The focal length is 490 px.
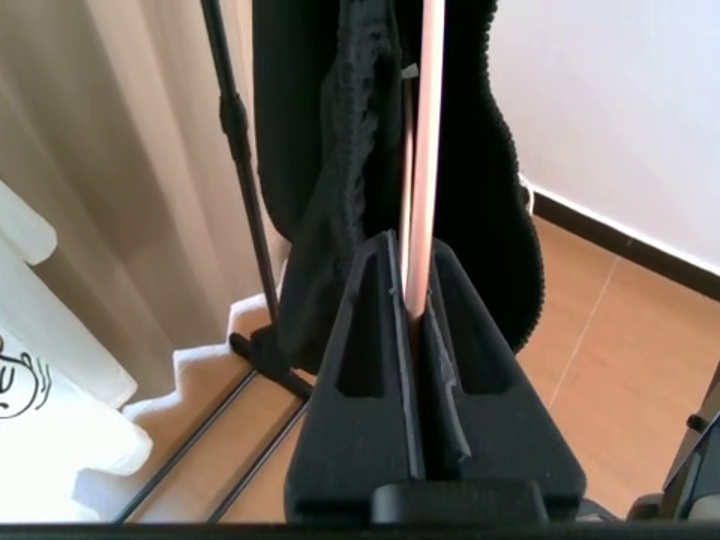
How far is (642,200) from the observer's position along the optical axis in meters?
1.390

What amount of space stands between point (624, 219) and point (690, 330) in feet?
1.193

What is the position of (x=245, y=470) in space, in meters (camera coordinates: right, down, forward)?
(-0.258, 0.453, 1.116)

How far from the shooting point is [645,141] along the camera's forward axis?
4.196 feet

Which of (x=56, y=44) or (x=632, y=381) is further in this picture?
(x=632, y=381)

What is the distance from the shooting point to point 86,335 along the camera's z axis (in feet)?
2.460

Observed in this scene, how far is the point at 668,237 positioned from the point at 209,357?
4.384 feet

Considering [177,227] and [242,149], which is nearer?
[242,149]

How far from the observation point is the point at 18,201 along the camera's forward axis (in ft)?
1.845

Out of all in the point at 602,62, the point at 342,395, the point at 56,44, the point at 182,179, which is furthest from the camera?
the point at 602,62

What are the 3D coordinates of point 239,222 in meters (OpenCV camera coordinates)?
(-0.287, -0.114, 1.188)

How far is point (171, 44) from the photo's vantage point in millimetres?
789

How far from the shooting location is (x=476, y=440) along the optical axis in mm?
79

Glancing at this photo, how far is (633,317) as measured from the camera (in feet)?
4.512

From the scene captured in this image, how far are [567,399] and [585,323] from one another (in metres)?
0.251

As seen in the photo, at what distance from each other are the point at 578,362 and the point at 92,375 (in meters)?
1.123

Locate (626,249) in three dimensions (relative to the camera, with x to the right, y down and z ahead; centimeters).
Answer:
(82.1, -6.3, 149.6)

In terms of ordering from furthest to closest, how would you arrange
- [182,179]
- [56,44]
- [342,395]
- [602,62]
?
[602,62] > [182,179] > [56,44] > [342,395]

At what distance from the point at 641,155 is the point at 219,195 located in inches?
43.26

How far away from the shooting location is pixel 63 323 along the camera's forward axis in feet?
2.237

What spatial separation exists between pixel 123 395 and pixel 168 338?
35.8cm

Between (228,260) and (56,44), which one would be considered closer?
(56,44)

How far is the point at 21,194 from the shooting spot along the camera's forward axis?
0.630 m
